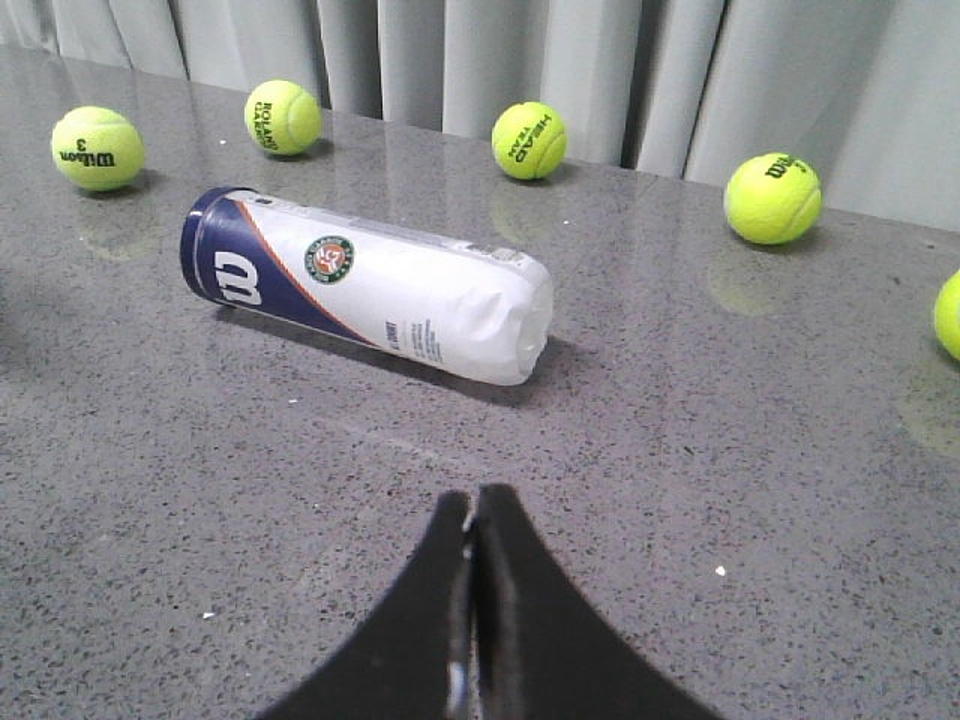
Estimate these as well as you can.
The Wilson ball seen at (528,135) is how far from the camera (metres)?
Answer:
Around 0.633 metres.
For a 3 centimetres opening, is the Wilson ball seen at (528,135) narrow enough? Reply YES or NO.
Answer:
NO
